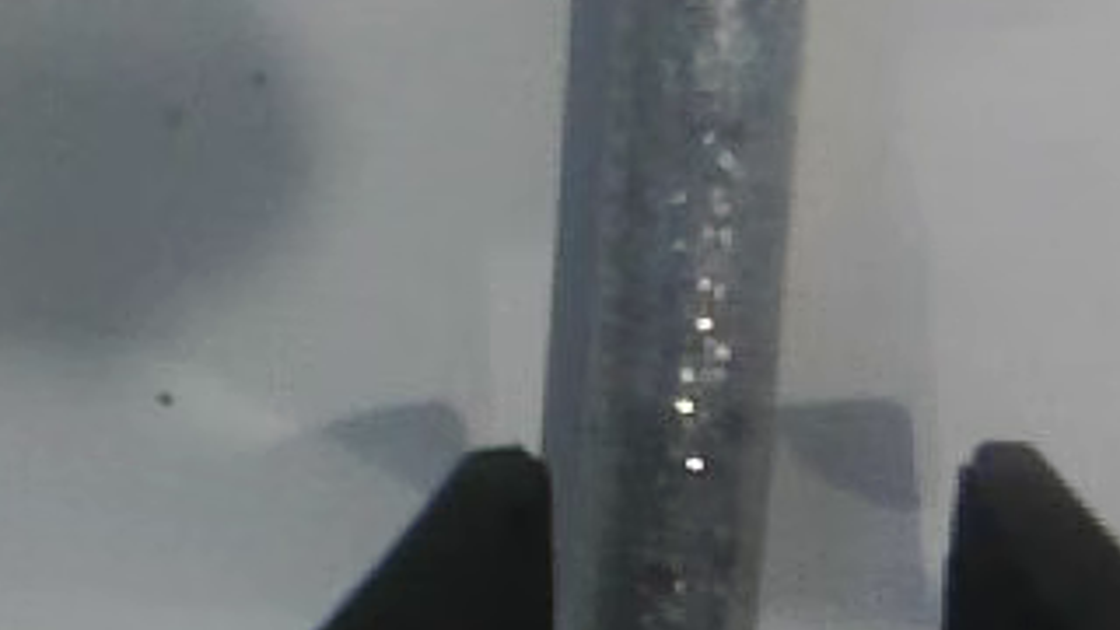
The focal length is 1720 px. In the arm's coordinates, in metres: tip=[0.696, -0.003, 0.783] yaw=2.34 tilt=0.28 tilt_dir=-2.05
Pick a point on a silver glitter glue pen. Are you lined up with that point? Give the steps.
Silver glitter glue pen: pixel (708, 176)
Spot straight below the gripper: (757, 523)
Gap right in the image ~ -0.004 m
Gap up in the image ~ 0.026 m
Image right, in the arm's axes = (cos(yaw), sin(yaw)) = (cos(2.34), sin(2.34)) = (-0.696, 0.718)
Image up, in the arm's axes = (-sin(yaw), cos(yaw)) = (-0.718, -0.696)
Move = gap right * image right + gap up * image up = -0.004 * (-0.696, 0.718) + 0.026 * (-0.718, -0.696) = (-0.016, -0.021) m
Target = tip + move = (0.696, -0.003) + (-0.016, -0.021) = (0.680, -0.024) m
Distance to move = sqrt((-0.016)**2 + (-0.021)**2) = 0.026 m
Lined up (within 0.02 m)? 0.026 >= 0.02, so no
